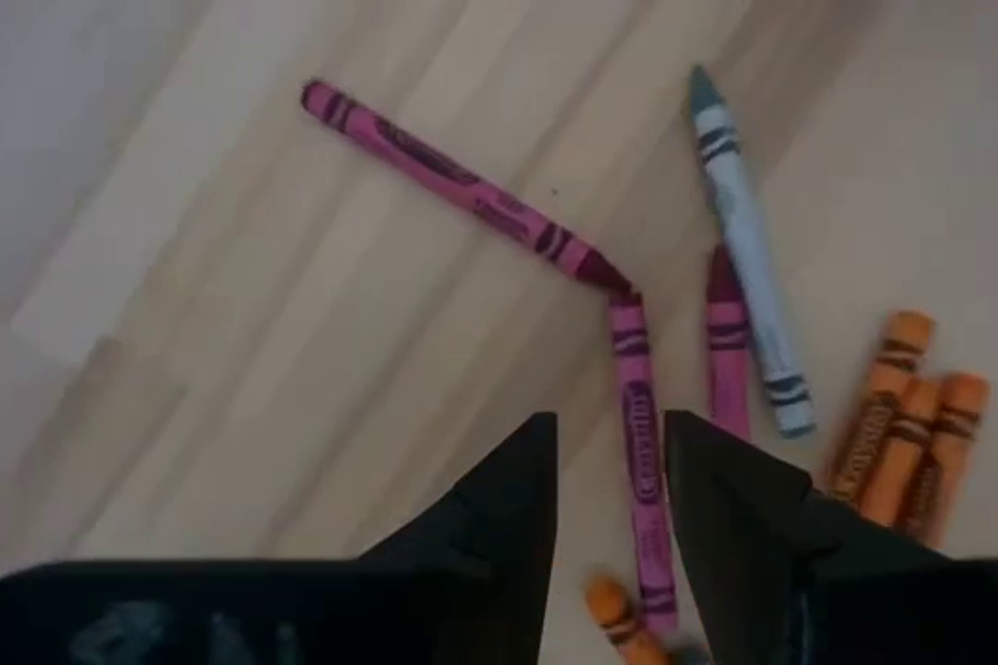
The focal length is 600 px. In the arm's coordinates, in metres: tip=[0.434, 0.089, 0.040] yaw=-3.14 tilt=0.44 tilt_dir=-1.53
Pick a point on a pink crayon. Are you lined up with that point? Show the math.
Pink crayon: pixel (638, 460)
Where the gripper would land: (611, 430)
Offset right in the image ≈ 0.006 m
Offset up in the image ≈ -0.007 m
Image right, in the arm's axes = (cos(yaw), sin(yaw)) = (cos(-3.14), sin(-3.14)) = (-1.000, -0.002)
Image up, in the arm's axes = (-sin(yaw), cos(yaw)) = (0.002, -1.000)
Move = offset right × image right + offset up × image up = 0.006 × (-1.000, -0.002) + (-0.007) × (0.002, -1.000) = (-0.006, 0.007) m
New position = tip + move = (0.434, 0.089) + (-0.006, 0.007) = (0.428, 0.096) m
Distance to move = √((-0.006)² + 0.007²) = 0.009 m
Lined up (within 0.02 m)? 0.009 < 0.02, so yes
